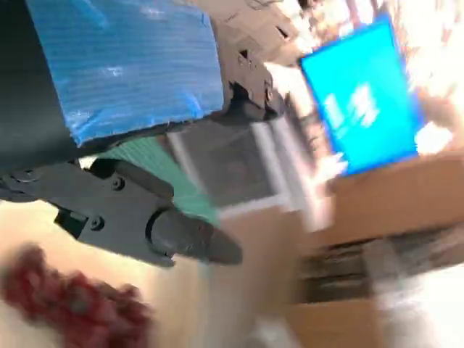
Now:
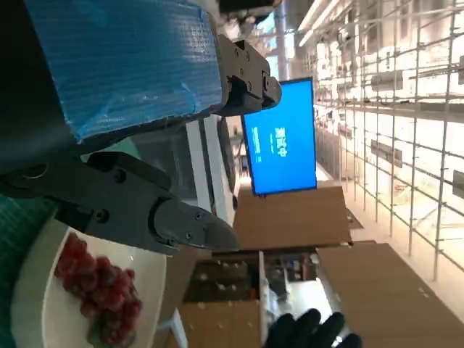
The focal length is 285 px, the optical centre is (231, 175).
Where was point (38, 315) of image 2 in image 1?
out of view
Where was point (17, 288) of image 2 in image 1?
out of view
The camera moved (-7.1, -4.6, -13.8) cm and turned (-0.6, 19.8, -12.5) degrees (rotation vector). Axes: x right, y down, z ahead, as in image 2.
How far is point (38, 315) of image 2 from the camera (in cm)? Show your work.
Match in image 1: out of view, so can't triangulate
Depth ≈ 21.8 cm
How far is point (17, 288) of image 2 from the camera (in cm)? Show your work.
Match in image 1: out of view, so can't triangulate
Depth ≈ 23.2 cm
